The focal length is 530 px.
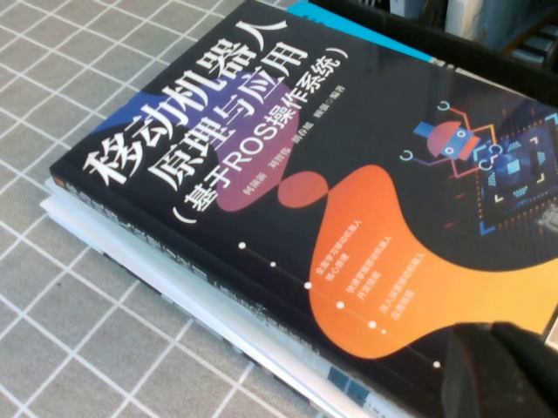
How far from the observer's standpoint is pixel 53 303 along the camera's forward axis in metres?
0.333

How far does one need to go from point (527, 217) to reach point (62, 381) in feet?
0.855

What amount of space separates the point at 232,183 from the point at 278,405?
0.126m

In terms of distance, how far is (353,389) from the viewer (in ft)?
0.778

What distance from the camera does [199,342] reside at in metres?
0.312

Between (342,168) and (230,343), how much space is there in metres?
0.106

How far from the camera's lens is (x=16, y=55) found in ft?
1.560

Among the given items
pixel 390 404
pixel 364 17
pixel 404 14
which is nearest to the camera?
pixel 390 404

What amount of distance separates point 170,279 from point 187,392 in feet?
0.220

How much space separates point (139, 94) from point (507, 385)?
261 millimetres

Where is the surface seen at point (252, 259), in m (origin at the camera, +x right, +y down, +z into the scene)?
(-0.011, 0.017, 0.236)

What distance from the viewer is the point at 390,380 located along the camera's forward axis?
0.203 metres

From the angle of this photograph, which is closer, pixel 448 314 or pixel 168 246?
pixel 448 314

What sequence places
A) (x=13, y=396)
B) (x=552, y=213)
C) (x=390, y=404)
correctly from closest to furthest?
1. (x=390, y=404)
2. (x=552, y=213)
3. (x=13, y=396)

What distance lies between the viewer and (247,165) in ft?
0.873

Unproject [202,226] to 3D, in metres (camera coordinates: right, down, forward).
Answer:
(-0.035, 0.003, 0.248)

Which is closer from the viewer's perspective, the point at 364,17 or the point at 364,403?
the point at 364,403

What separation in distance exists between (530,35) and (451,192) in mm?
284

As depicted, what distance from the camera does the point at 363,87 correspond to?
289 millimetres

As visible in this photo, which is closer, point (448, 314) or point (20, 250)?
point (448, 314)

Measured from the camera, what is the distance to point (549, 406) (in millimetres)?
84

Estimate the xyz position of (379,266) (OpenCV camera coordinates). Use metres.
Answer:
(0.044, 0.020, 0.227)

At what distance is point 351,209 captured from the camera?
0.806ft
